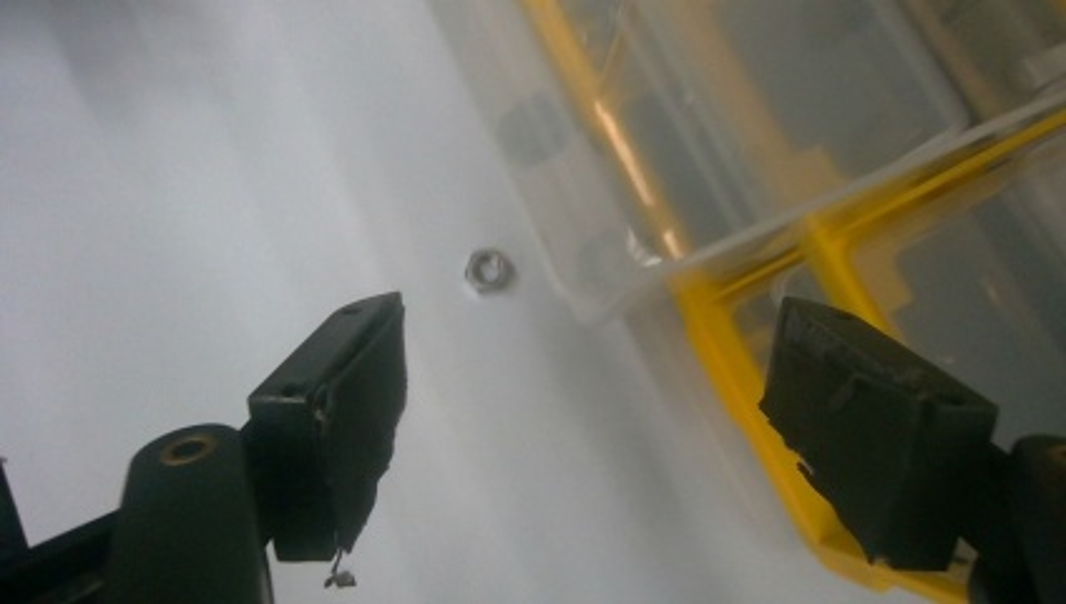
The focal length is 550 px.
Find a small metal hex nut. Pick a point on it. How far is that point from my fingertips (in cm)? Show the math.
Where the fingertips would meet: pixel (575, 333), depth ≈ 11.2 cm
Small metal hex nut: pixel (489, 270), depth ≈ 28.8 cm
Ahead = object depth − fingertip depth = 28.8 − 11.2 = 17.6 cm
Right of the fingertips ≈ -3.1 cm
Down from the fingertips ≈ -2.3 cm
Distance = √(ahead² + right² + down²) = √(17.6² + (-3.1)² + (-2.3)²) = 18.0 cm
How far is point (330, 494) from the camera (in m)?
0.070
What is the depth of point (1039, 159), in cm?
10.5
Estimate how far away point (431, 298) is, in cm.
28.3
